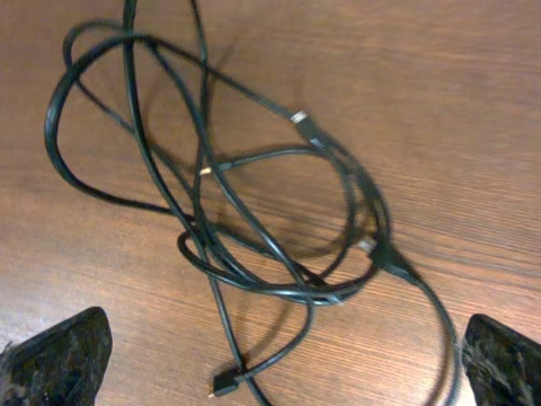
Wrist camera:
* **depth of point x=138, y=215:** 33.1cm
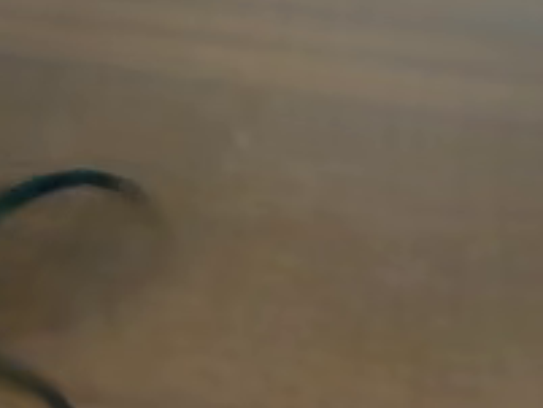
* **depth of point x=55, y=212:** 54.2cm
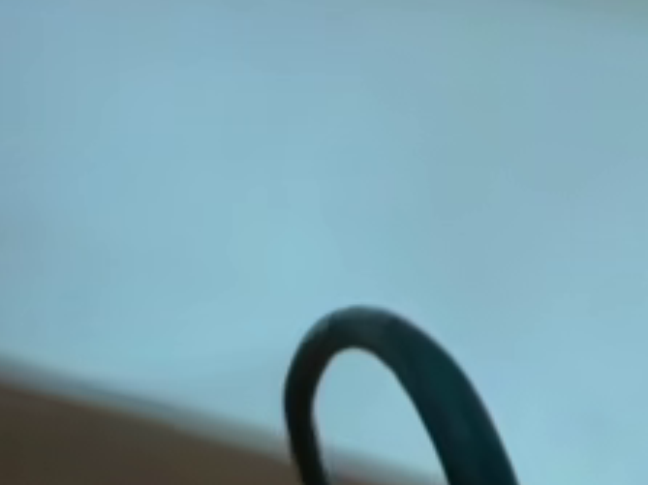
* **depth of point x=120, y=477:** 69.4cm
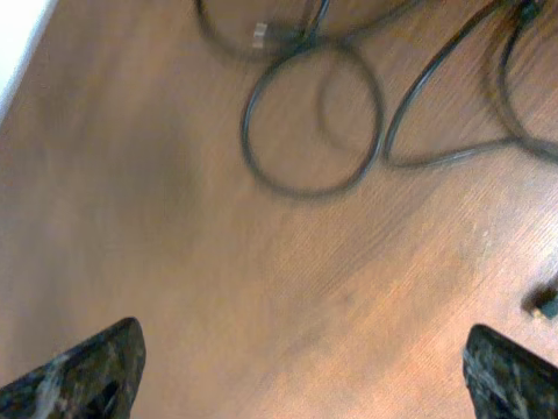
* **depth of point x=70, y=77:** 40.6cm
